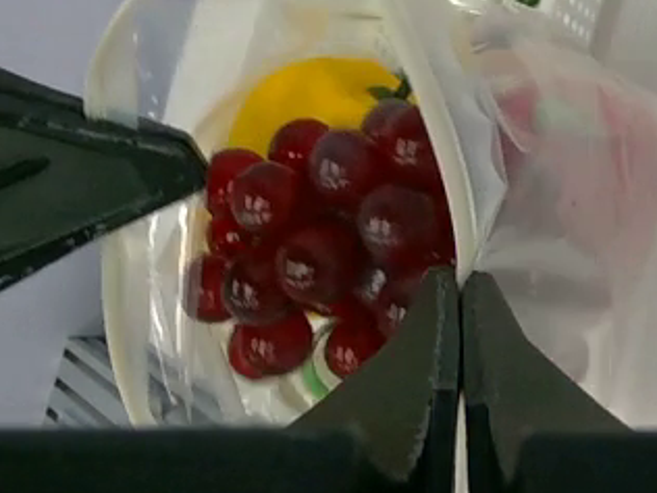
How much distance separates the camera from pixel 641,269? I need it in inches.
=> About 16.8 in
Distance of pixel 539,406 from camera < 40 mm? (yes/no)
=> No
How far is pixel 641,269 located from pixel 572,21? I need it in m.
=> About 0.141 m
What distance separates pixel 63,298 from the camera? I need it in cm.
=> About 83.6 cm
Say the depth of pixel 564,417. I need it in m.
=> About 0.081 m
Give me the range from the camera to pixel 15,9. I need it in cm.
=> About 71.9 cm
